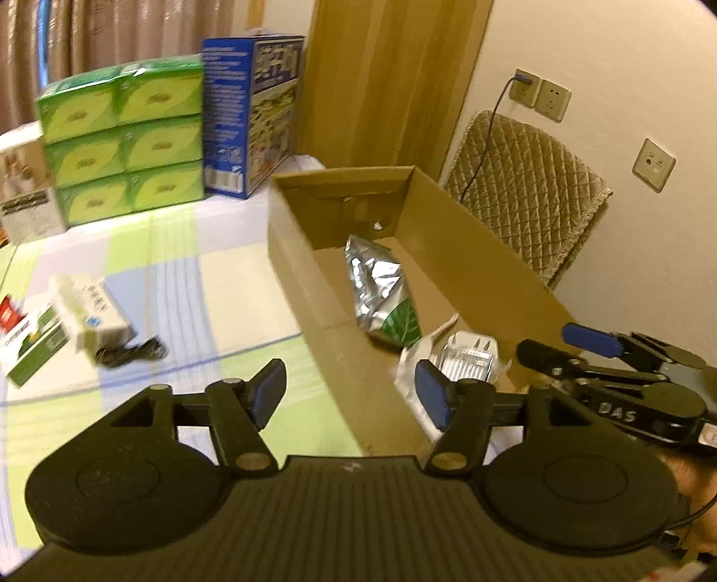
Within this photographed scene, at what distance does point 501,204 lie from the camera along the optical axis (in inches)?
30.13

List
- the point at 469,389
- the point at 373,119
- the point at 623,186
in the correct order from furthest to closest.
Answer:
the point at 373,119
the point at 623,186
the point at 469,389

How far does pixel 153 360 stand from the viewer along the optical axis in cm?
29.8

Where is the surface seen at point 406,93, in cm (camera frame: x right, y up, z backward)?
(14.0, 46.7, -72.2)

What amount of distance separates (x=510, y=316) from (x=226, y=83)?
489mm

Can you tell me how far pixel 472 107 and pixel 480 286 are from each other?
2.433 ft

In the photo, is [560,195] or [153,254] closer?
[153,254]

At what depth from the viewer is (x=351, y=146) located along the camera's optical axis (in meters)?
0.757

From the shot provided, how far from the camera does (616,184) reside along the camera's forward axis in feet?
1.759

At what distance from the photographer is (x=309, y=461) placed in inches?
2.34

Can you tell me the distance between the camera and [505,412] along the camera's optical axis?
0.274 feet

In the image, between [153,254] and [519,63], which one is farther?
[519,63]

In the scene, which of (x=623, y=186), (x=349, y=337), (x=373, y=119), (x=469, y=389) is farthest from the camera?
(x=373, y=119)

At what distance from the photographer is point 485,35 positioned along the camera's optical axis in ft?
2.286

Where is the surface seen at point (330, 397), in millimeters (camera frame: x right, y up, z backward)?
(-20, -114, -313)

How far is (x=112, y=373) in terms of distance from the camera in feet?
0.895

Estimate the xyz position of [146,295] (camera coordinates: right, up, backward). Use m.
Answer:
(-0.252, -0.017, -0.355)

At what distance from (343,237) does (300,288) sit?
0.166 metres

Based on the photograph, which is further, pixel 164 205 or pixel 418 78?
pixel 418 78

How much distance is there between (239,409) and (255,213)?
1.550ft

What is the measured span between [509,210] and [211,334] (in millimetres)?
724

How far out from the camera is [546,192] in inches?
25.24

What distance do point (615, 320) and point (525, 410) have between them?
808 mm
